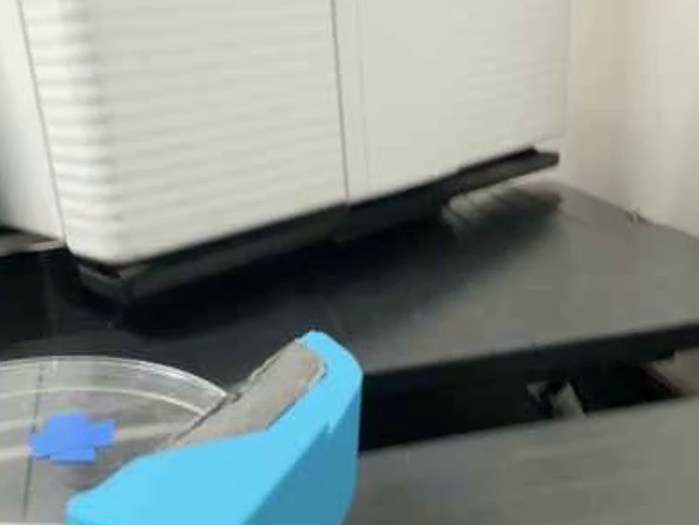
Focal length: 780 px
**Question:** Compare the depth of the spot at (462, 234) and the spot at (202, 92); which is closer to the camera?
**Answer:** The spot at (202, 92).

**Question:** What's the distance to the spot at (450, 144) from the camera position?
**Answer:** 42.9 cm.

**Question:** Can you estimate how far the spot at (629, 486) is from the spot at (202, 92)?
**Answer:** 21.6 cm.

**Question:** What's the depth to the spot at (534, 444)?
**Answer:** 22.2 cm.

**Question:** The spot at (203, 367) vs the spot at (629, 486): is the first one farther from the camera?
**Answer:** Yes.

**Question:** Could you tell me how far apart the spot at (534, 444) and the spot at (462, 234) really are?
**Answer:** 22.7 cm.

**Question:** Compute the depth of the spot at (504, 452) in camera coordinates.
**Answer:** 22.0 cm.

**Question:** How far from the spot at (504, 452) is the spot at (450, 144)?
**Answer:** 24.0 cm.

